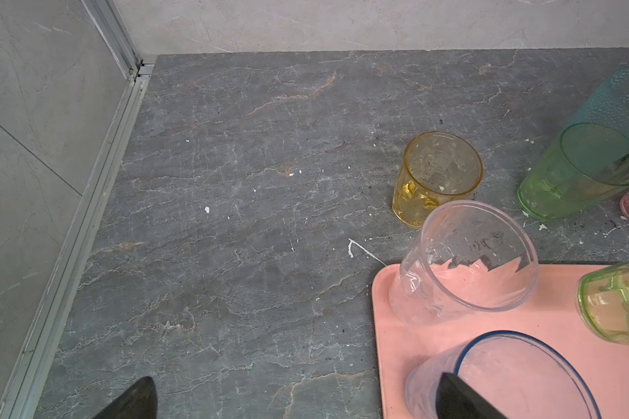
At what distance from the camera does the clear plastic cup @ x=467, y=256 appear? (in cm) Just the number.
26.4
